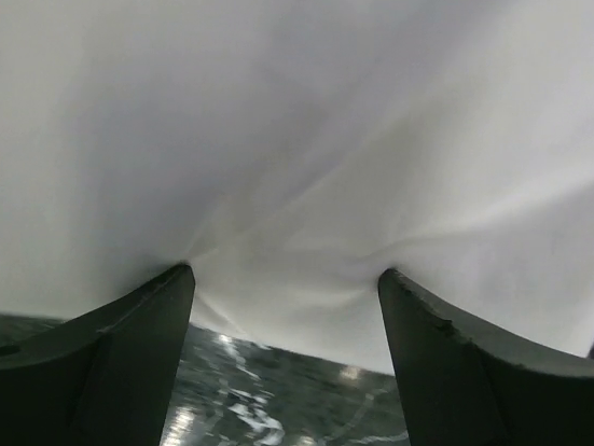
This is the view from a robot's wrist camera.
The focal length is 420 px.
Seen from the camera, point (412, 125) lies at a depth of 14.3cm.
In this photo, of point (372, 7) and point (425, 305), the more distant one is point (372, 7).
The z-distance from the camera to point (426, 225) is 15.6cm.
The camera is separated from point (412, 36) by 13.3cm.
The photo places point (541, 187) at a depth of 16.1cm.
